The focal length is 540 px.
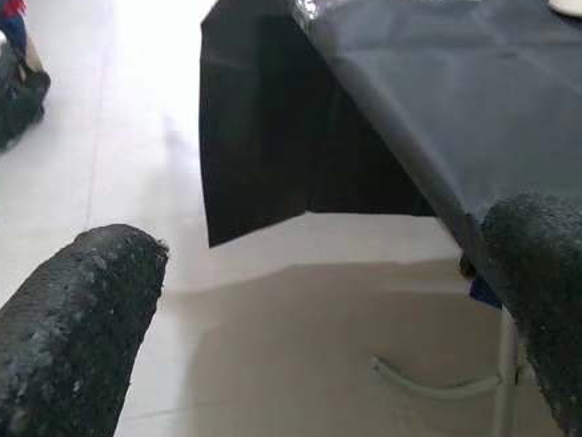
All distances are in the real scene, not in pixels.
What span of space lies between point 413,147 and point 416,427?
0.772m

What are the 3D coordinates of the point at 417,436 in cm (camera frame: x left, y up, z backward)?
(-21.3, -36.4, -93.4)

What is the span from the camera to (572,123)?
320mm

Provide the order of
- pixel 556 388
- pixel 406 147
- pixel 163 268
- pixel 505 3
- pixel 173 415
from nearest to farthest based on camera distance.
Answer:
pixel 556 388
pixel 163 268
pixel 406 147
pixel 505 3
pixel 173 415

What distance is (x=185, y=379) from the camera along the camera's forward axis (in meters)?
1.021

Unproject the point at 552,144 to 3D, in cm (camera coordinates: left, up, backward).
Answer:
(-14.3, 4.0, -29.8)

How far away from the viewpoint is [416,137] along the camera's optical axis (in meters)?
0.303

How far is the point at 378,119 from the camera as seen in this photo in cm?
33.9

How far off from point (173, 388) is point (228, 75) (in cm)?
57.4

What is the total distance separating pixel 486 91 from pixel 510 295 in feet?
0.929

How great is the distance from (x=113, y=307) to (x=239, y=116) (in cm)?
74.5

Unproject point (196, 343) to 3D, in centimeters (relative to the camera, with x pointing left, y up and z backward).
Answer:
(18.3, -24.4, -108.6)

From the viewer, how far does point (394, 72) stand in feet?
1.215

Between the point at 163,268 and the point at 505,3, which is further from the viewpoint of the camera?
the point at 505,3

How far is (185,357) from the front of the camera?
1.059m

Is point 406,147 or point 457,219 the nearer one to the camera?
point 457,219

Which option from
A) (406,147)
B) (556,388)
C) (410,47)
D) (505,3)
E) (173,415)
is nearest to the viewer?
(556,388)

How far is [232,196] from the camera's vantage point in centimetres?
92.2

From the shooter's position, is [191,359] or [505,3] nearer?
[505,3]

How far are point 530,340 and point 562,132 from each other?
0.259 meters

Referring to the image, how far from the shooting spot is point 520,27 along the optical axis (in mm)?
452

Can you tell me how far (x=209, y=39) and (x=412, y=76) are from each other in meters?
0.453

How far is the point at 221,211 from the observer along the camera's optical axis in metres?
0.943
